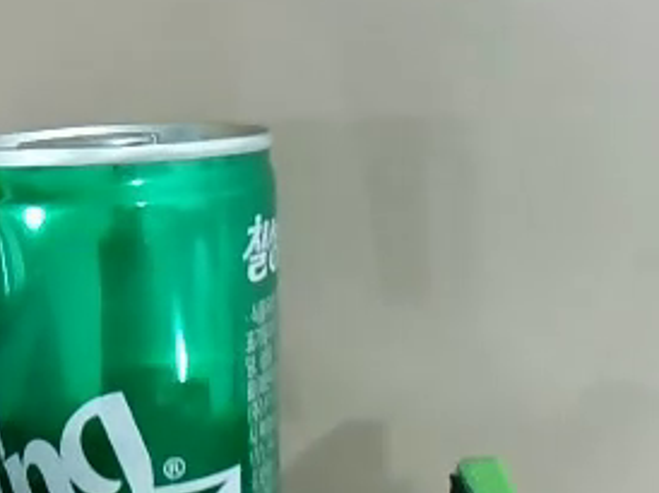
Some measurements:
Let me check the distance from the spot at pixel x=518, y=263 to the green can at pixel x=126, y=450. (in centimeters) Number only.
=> 8.8
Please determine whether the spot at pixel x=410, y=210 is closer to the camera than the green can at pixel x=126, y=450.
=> no
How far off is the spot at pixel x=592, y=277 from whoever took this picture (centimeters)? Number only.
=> 17.2
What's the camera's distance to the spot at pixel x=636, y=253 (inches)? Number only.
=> 6.8
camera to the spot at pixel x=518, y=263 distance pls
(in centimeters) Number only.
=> 17.0
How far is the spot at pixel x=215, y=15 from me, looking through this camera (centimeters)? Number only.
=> 15.6
